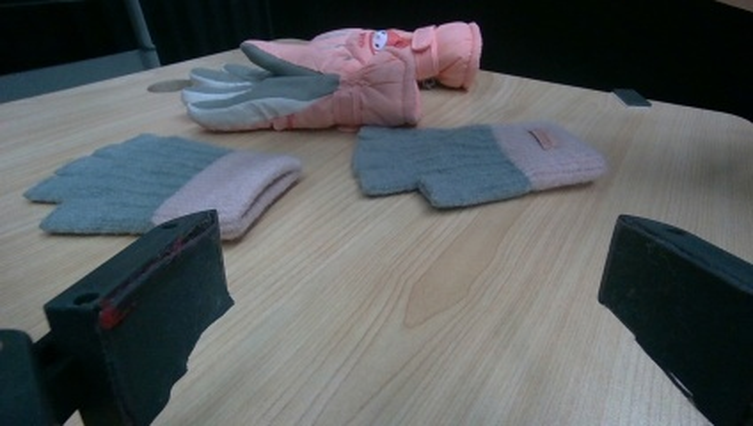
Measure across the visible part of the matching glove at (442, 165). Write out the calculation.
Physical span ≈ 16.2 cm
Endpoints: (354, 168), (604, 162)
Span in pixels = sqrt((604 - 354)^2 + (168 - 162)^2) = 250 px
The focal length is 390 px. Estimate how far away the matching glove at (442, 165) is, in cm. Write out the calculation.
Depth = focal length * physical span / span in pixels = 390 * 16.2 / 250 = 25.3 cm
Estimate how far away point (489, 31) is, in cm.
54.8
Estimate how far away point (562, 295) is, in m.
0.173
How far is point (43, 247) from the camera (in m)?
0.202
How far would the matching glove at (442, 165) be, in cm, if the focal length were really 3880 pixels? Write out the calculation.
Depth = focal length * physical span / span in pixels = 3880 * 16.2 / 250 = 251.4 cm
